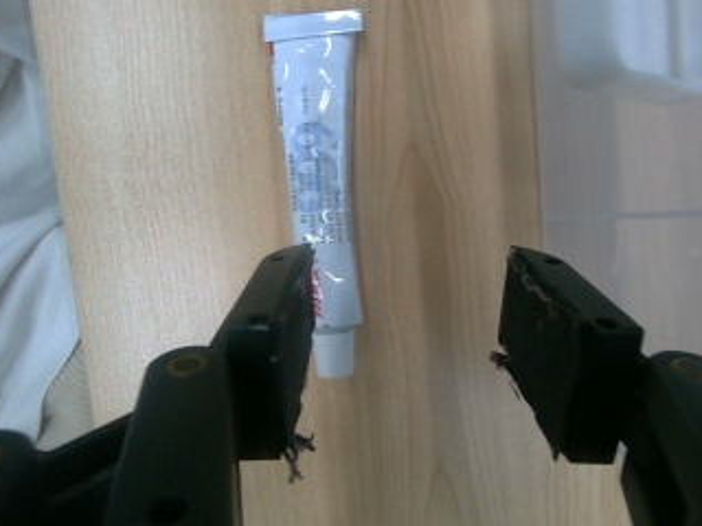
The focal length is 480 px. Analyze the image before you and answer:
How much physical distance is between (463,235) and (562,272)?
0.321 feet

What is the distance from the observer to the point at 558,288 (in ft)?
0.27

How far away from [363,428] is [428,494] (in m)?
0.04

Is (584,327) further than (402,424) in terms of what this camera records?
No

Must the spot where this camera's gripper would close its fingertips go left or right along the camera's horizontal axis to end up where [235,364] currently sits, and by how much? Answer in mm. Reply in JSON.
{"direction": "left", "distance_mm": 29}

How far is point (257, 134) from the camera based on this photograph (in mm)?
173

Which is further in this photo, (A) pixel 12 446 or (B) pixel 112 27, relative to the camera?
(B) pixel 112 27

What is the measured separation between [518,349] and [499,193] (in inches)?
4.12

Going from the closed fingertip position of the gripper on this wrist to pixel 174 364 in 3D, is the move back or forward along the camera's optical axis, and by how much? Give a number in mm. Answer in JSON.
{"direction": "back", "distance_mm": 42}

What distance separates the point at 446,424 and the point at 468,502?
3.6cm

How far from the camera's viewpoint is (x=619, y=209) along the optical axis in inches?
7.59

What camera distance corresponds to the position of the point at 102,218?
0.17 m

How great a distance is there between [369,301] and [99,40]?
13.2cm

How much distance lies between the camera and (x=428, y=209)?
0.18 metres

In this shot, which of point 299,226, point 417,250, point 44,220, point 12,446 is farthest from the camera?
point 44,220

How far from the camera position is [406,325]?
186 mm

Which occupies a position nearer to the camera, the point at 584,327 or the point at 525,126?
the point at 584,327

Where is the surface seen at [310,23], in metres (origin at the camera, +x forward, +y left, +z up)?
(0.164, 0.014, 0.083)

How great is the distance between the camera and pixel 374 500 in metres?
0.19

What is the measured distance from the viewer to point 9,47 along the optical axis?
0.632 feet

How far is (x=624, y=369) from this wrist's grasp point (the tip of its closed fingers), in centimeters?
5.2

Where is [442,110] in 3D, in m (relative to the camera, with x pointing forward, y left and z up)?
(0.180, -0.035, 0.058)

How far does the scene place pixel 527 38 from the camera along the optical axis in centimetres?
18.2

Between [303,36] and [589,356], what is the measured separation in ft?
0.46

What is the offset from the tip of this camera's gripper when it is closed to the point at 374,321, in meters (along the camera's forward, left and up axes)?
(0.072, 0.002, -0.016)

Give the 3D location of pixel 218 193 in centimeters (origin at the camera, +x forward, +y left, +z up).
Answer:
(17.3, 4.8, 2.5)

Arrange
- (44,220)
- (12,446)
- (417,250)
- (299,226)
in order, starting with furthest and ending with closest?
(44,220) → (417,250) → (299,226) → (12,446)
